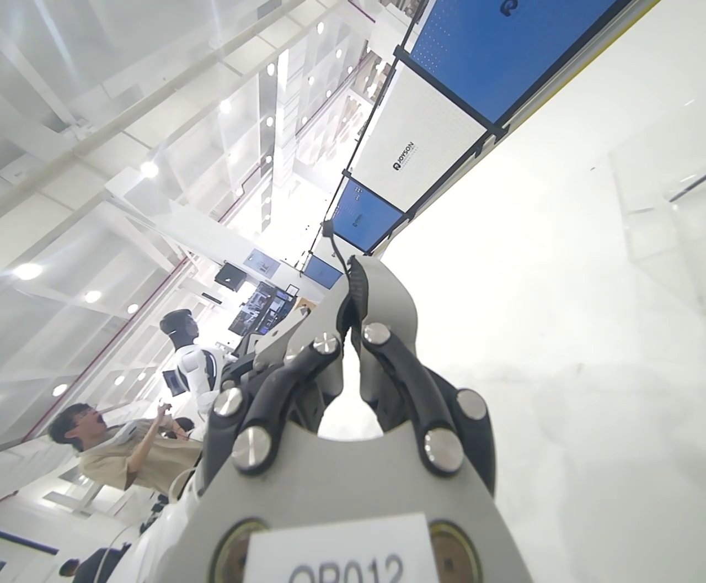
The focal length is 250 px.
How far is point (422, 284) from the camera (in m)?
0.395
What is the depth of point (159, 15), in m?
2.848
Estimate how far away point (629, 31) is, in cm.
28.3
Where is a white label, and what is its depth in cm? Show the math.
Pixel: (390, 549)
Edges: (248, 548), (431, 548)
Span in the image = 431 − 248 = 183 px
Physical span ≈ 3.3 cm
Distance from the camera = focal length × physical span ÷ span in the image = 250 × 3.3 ÷ 183 = 4.5 cm
